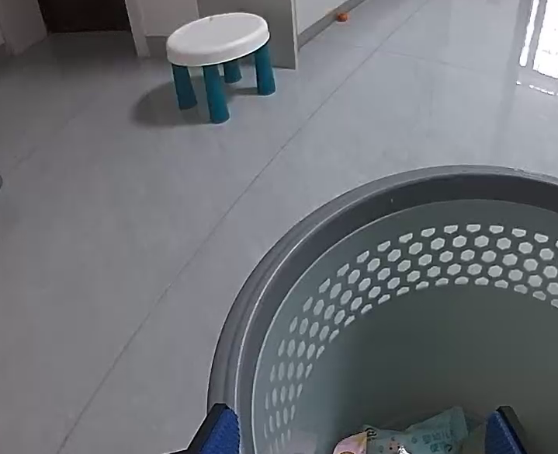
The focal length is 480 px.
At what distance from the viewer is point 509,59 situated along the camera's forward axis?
1.346m

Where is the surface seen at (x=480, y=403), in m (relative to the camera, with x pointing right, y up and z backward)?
(0.170, -0.149, -0.359)

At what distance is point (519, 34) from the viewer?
1.495 meters

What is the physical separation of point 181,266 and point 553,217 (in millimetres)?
706

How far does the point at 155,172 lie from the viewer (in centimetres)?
107.2

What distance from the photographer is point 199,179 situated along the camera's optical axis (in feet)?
3.374

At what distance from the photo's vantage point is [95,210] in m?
1.010

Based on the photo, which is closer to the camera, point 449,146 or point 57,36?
point 449,146

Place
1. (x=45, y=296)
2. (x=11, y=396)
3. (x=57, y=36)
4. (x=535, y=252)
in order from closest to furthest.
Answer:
(x=535, y=252) < (x=11, y=396) < (x=45, y=296) < (x=57, y=36)

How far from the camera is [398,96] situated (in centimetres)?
119.6

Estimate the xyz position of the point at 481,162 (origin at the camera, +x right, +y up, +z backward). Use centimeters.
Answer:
(44.3, 15.4, -98.8)

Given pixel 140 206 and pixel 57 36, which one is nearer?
pixel 140 206

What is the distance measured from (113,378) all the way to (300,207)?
472mm

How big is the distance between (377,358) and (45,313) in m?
0.727

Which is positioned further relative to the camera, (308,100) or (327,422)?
(308,100)

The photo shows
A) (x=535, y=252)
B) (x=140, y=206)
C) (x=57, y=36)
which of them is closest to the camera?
(x=535, y=252)

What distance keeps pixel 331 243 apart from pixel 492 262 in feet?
0.385

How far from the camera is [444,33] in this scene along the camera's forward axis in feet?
4.876

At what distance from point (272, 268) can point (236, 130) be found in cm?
97.3

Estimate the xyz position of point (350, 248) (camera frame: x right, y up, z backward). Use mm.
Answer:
(38, -11, -254)

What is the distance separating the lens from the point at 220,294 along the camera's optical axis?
0.804 meters

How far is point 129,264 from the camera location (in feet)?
2.890

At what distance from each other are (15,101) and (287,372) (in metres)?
1.738
